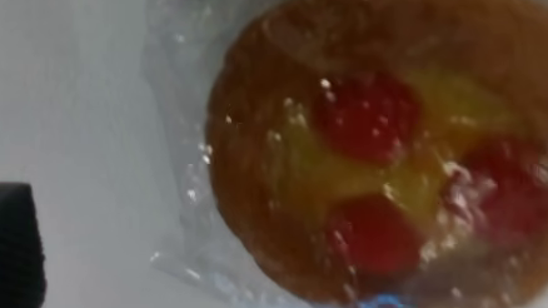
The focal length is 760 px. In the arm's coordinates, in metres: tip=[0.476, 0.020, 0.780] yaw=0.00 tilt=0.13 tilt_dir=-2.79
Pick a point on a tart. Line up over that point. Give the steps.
Tart: at (419, 149)
Spot straight below the gripper: (359, 204)
Gap right in the picture ≈ 0.009 m
Gap up in the picture ≈ 0.011 m
Picture right, in the arm's axes = (cos(yaw), sin(yaw)) = (cos(0.00), sin(0.00)) = (1.000, 0.000)
Picture up, in the arm's axes = (-sin(yaw), cos(yaw)) = (0.000, 1.000)
Move = gap right × picture right + gap up × picture up = 0.009 × (1.000, 0.000) + 0.011 × (0.000, 1.000) = (0.009, 0.011) m
Goal = tip + move = (0.476, 0.020) + (0.009, 0.011) = (0.485, 0.031) m
Length of the move = √(0.009² + 0.011²) = 0.014 m
Lined up already (within 0.02 m)? 0.014 < 0.02, so yes
